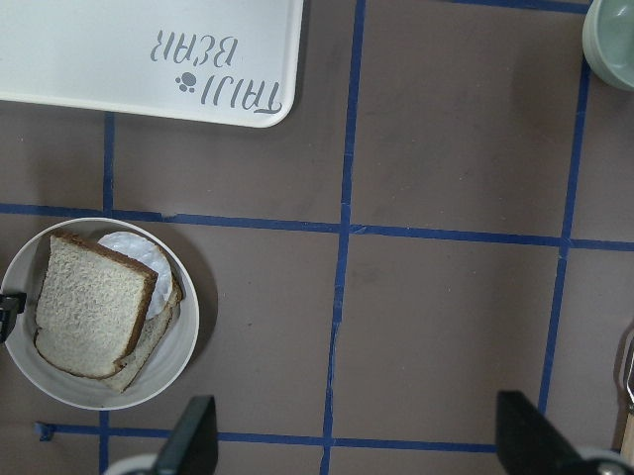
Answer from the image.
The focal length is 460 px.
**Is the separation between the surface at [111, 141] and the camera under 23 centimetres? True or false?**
false

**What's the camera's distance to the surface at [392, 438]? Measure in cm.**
51.3 centimetres

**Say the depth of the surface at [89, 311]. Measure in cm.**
44.6 centimetres

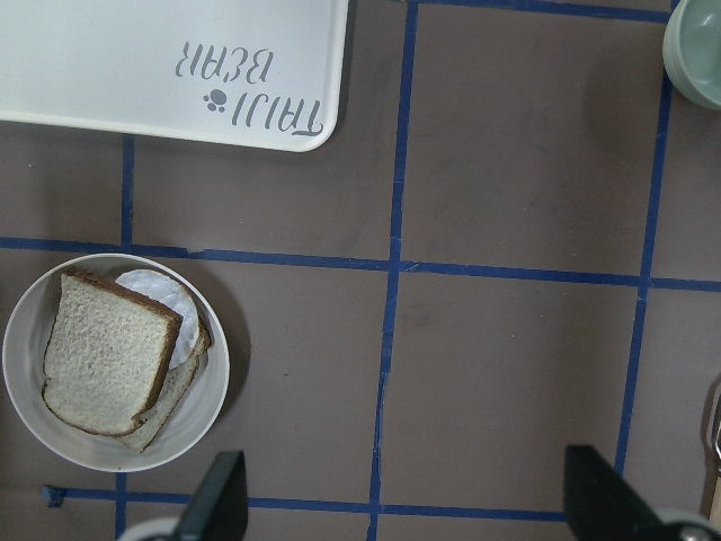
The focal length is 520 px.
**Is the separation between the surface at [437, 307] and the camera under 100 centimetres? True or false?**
true

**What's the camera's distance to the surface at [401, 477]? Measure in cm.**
50.7 centimetres

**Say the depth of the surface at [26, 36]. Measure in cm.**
45.1 centimetres

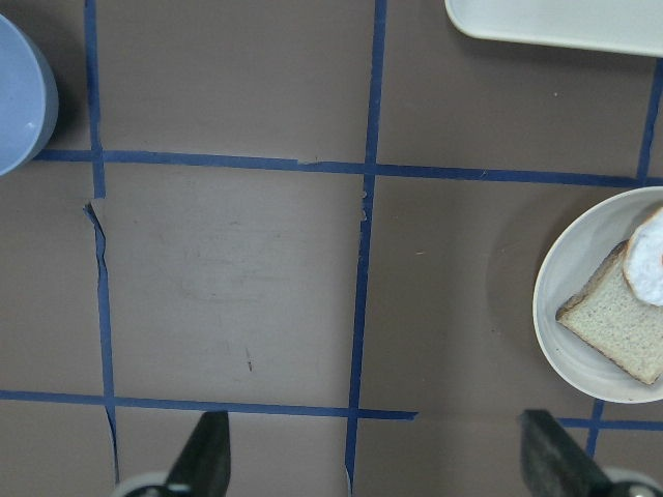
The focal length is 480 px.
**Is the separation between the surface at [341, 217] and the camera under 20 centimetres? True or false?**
false

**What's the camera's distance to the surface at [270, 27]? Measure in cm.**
40.0 centimetres

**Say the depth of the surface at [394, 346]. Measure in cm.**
45.9 centimetres

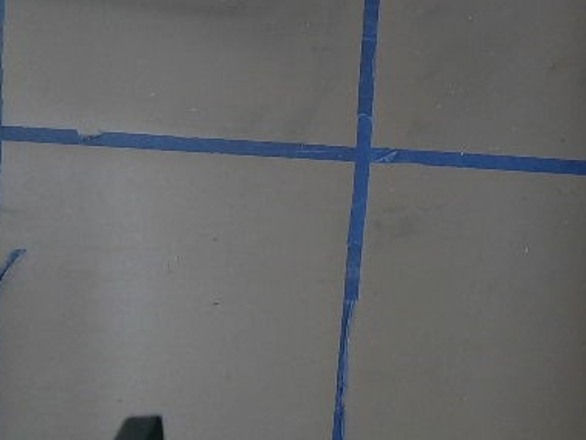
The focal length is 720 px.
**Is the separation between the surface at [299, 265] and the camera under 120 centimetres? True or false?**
true

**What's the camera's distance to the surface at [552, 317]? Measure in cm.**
49.7 centimetres

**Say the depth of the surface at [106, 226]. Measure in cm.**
48.7 centimetres

